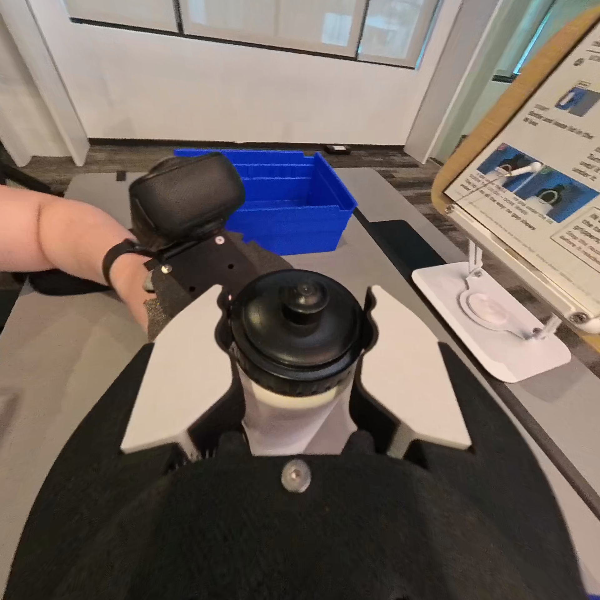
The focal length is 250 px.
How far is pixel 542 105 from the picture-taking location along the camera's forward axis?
0.29 metres

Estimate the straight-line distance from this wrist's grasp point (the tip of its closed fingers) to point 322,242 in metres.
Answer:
0.33

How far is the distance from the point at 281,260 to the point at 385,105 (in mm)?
3434

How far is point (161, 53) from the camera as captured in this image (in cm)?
196.1

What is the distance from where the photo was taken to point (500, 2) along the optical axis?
80.03 inches

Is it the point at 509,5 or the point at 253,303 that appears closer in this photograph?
the point at 253,303

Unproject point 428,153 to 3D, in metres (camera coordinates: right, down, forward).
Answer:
(1.466, -1.669, 2.877)

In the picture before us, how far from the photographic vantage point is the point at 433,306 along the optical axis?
42.3cm

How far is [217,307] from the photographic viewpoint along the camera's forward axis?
108 millimetres

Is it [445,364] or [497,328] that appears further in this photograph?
[497,328]

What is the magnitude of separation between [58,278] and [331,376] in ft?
1.36

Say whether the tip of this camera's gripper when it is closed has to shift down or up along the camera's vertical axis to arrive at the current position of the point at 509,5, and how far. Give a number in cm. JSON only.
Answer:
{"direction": "up", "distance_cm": 258.1}

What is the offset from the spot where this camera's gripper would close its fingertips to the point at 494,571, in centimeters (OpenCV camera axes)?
(3.2, 4.8, -10.6)

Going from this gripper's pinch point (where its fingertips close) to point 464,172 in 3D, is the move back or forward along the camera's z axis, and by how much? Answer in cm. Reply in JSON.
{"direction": "forward", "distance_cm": 20.6}

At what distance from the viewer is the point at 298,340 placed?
107 mm

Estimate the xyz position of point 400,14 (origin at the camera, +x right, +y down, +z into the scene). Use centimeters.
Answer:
(91.2, -257.9, 227.7)

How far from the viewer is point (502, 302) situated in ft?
1.44

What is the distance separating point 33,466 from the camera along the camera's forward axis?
229 millimetres

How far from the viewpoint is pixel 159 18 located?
72.99 inches

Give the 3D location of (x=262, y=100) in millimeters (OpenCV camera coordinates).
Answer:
(-349, -1886, 2376)

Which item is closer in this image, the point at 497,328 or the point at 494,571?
the point at 494,571

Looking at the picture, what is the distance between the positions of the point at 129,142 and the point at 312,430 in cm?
305.3

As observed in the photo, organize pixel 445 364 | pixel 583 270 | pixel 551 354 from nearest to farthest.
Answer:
pixel 445 364 → pixel 583 270 → pixel 551 354

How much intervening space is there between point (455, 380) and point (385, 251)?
0.46 m

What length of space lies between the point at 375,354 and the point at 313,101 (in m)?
3.15

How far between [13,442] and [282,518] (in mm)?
344

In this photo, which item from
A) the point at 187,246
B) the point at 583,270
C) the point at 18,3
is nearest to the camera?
the point at 187,246
